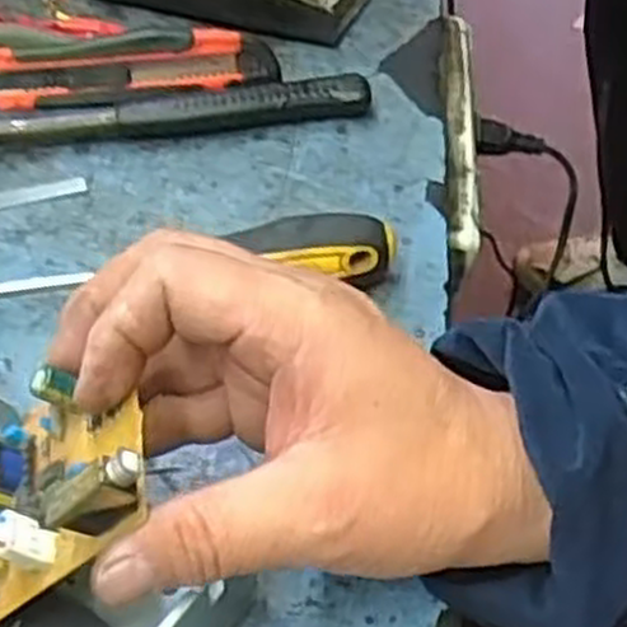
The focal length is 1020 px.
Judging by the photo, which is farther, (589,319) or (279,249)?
(279,249)

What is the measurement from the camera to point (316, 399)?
276mm

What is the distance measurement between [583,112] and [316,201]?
73.53 inches

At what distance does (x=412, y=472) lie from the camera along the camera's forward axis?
27.7cm

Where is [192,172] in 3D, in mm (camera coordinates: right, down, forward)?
(-59, -68, 496)

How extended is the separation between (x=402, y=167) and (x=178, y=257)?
0.24 metres

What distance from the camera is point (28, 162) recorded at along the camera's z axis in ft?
1.63

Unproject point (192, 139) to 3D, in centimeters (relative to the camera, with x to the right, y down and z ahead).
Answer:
(-6.1, -8.7, 51.2)

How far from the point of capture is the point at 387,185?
1.610 ft

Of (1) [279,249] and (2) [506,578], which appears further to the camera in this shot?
(1) [279,249]

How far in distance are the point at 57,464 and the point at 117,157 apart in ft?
0.77

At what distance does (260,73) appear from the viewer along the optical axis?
528 millimetres

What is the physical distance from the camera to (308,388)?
0.907ft

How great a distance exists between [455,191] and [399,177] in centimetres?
5.4

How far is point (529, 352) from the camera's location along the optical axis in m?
0.31

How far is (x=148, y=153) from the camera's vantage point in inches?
19.85

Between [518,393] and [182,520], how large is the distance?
10.8cm

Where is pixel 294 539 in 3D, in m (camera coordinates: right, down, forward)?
(-0.005, 0.060, 0.267)

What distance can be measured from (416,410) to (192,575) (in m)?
0.07

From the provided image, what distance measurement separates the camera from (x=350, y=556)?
0.27 m
